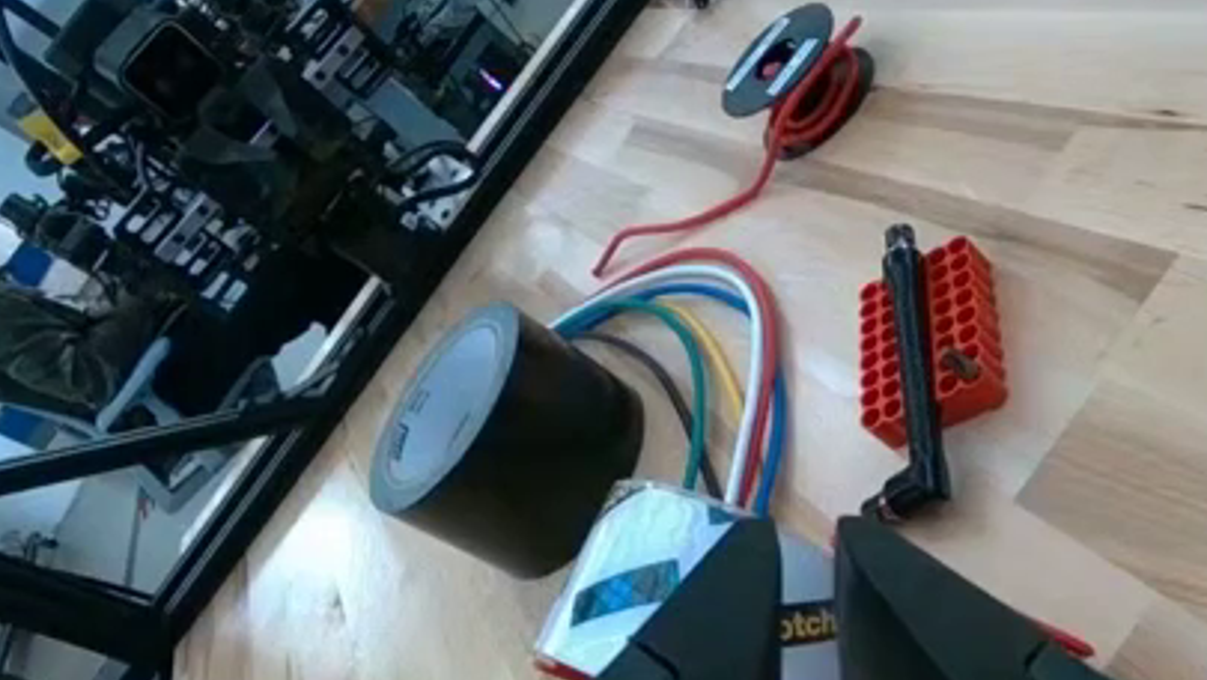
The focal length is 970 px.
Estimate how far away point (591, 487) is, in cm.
41.0
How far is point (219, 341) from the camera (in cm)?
217.9
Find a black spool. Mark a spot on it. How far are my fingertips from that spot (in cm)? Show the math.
Where the fingertips would meet: pixel (816, 544), depth ≈ 10.9 cm
Black spool: pixel (511, 433), depth ≈ 38.4 cm
Ahead = object depth - fingertip depth = 38.4 - 10.9 = 27.5 cm
Right of the fingertips ≈ -9.5 cm
Down from the fingertips ≈ 0.3 cm
Distance = √(ahead² + right² + down²) = √(27.5² + (-9.5)² + 0.3²) = 29.1 cm
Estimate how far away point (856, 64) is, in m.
0.447
